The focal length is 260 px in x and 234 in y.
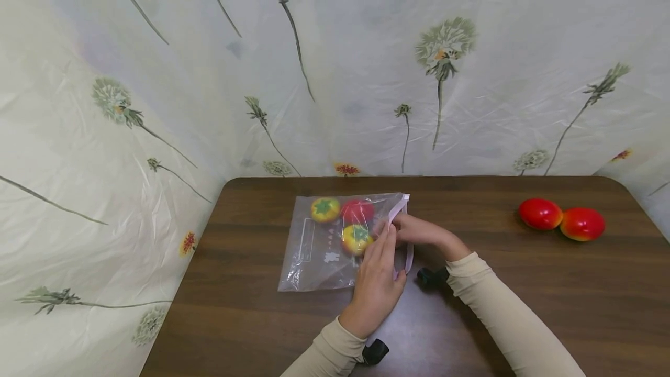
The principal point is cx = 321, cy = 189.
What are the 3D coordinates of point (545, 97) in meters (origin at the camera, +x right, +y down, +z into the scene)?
(0.395, -0.180, 0.457)

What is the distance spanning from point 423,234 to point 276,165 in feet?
1.358

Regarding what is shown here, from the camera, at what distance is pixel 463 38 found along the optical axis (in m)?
0.384

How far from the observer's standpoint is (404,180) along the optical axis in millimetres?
718

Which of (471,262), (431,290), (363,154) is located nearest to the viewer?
(471,262)

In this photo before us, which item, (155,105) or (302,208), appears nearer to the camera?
(155,105)

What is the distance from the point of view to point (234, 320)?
0.512m

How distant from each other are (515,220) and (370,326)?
1.387 feet

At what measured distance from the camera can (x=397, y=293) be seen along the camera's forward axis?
1.395 feet

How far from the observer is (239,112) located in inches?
21.37

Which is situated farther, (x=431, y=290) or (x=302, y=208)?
(x=302, y=208)

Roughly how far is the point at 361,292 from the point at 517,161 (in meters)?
0.503

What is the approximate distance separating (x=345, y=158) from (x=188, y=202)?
405 millimetres

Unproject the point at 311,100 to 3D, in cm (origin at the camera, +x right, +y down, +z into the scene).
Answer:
(-2.1, -19.3, 51.2)

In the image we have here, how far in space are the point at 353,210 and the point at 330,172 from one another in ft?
0.608

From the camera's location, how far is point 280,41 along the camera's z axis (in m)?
0.420

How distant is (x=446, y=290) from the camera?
49.7cm

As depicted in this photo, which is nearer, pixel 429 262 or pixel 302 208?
pixel 429 262

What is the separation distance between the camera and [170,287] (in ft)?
1.840

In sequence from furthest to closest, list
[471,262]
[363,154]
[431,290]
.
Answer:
[363,154] → [431,290] → [471,262]

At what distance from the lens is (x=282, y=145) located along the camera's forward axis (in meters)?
0.628

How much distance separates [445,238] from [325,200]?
0.857ft

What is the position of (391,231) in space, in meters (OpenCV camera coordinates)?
(0.126, 0.085, 0.467)
